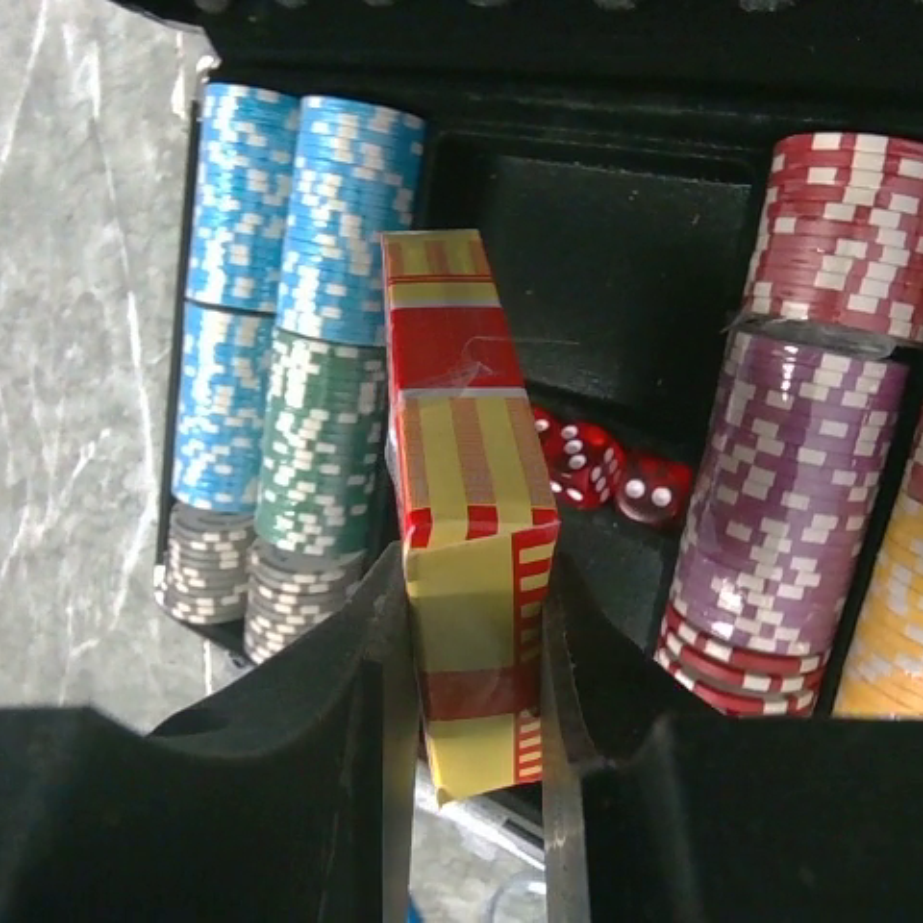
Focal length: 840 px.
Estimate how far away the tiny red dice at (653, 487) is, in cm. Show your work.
Physical size ≈ 1.8 cm
Opposite edges: (644, 524), (661, 459)
Size in the image = √((661 - 644)² + (524 - 459)²) = 67 px
Depth = focal length × physical size / size in the image = 840 × 1.8 / 67 = 22.6 cm
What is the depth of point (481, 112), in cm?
22.4
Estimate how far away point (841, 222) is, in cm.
16.5
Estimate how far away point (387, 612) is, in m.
0.108
